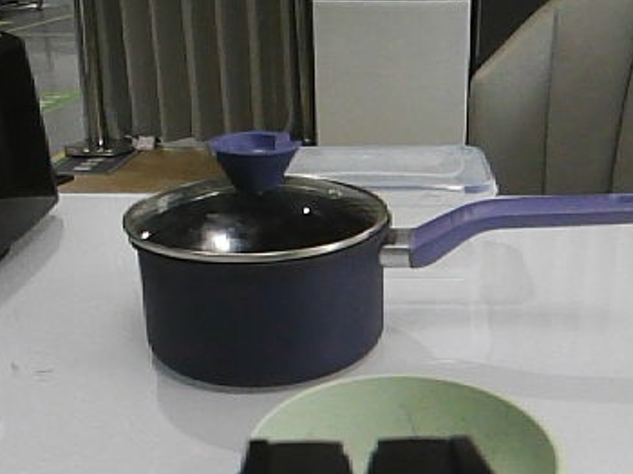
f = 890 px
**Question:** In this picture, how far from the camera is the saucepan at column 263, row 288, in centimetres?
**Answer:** approximately 52.5 centimetres

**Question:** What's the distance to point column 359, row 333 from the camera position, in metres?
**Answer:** approximately 0.575 metres

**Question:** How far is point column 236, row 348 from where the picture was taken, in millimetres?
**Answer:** approximately 542 millimetres

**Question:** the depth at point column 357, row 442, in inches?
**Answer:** approximately 17.1 inches

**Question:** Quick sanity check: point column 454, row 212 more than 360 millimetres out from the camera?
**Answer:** yes

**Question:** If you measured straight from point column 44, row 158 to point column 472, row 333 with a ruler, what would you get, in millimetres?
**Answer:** approximately 467 millimetres

